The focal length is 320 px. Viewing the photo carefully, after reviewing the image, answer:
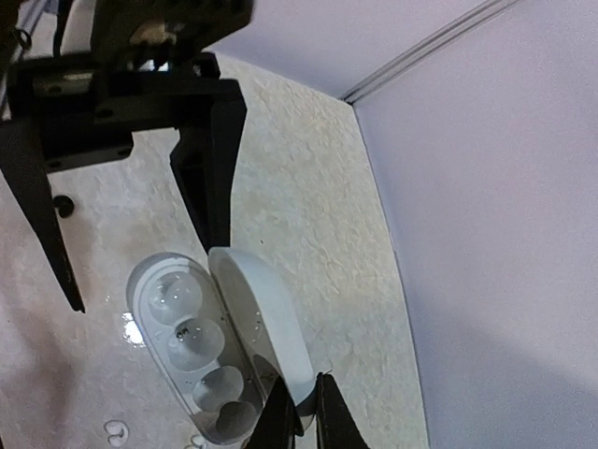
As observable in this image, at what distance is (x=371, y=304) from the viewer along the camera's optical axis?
56.7 centimetres

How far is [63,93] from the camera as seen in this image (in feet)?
0.314

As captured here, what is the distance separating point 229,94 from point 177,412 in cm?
32.7

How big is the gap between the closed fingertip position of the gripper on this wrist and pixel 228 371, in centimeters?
2.5

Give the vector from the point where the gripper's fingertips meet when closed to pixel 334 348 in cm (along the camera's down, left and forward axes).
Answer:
(14.4, -5.4, 38.2)

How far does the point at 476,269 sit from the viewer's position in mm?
555

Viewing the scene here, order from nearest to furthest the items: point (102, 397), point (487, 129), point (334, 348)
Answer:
point (102, 397)
point (334, 348)
point (487, 129)

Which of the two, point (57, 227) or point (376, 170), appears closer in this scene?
point (57, 227)

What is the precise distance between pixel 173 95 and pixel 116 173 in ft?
0.887

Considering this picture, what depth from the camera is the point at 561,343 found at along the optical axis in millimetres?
412

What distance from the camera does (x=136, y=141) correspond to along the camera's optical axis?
364 mm

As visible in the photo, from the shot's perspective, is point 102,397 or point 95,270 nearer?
point 102,397

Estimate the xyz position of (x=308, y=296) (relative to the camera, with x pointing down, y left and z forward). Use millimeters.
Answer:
(110, -13, 475)

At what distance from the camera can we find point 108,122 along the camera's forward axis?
0.380 ft

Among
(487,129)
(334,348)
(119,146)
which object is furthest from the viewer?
(487,129)

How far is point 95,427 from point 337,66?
31.32 inches

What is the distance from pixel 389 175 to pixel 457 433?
0.613 metres

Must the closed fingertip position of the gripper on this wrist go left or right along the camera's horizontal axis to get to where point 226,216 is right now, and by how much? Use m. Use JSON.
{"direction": "left", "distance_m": 0.035}

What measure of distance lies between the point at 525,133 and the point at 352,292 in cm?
44.7

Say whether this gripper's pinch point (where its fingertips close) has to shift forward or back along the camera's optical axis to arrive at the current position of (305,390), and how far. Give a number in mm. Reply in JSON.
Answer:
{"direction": "back", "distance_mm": 18}

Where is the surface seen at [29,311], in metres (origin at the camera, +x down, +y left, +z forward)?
(0.086, 0.266, 0.226)

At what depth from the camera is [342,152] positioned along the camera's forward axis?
0.661 metres

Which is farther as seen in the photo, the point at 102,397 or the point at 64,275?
the point at 102,397

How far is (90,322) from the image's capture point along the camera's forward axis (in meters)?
0.267

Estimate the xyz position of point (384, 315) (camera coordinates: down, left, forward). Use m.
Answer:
(0.177, -0.162, 0.583)

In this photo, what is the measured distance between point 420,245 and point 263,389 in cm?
61.9

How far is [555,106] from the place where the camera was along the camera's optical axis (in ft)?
1.419
